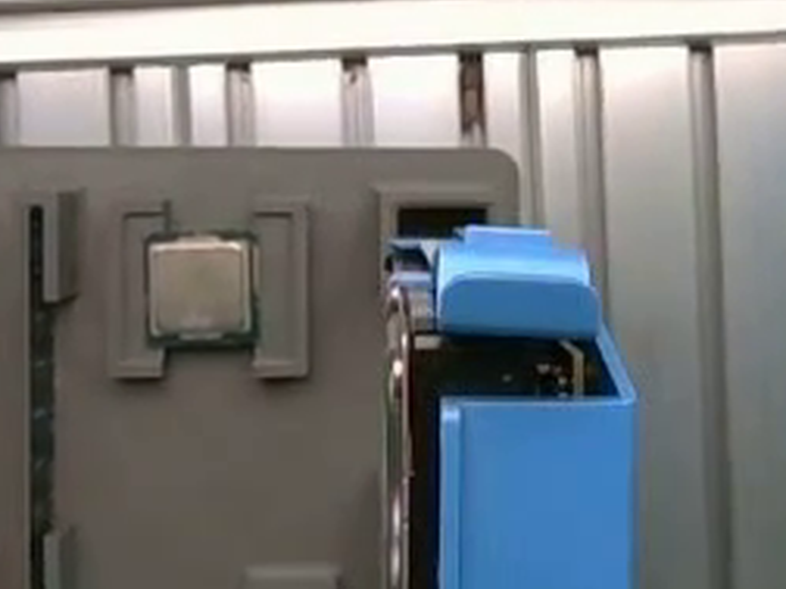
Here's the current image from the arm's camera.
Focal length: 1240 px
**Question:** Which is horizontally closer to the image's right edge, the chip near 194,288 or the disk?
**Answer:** the disk

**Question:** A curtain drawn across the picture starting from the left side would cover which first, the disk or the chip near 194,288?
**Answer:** the chip

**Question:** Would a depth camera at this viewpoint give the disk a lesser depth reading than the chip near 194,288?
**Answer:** yes

